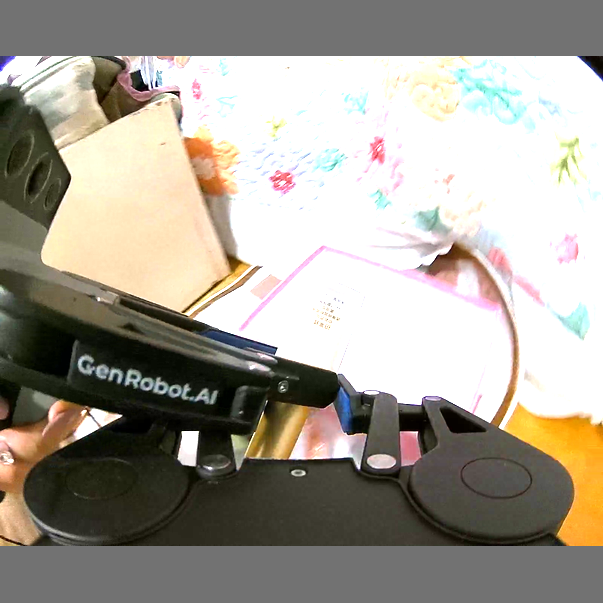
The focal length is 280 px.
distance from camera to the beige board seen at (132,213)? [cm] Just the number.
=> 37.1
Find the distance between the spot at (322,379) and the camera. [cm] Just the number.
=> 10.6
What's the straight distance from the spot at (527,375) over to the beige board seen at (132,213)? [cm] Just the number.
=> 64.5
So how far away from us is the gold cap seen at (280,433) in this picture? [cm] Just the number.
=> 11.0
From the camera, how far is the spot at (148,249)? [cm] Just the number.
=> 42.3
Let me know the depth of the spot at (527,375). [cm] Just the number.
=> 29.2
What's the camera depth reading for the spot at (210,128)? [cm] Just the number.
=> 40.8
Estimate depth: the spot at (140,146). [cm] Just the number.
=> 32.3
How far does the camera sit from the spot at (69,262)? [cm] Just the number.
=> 31.6
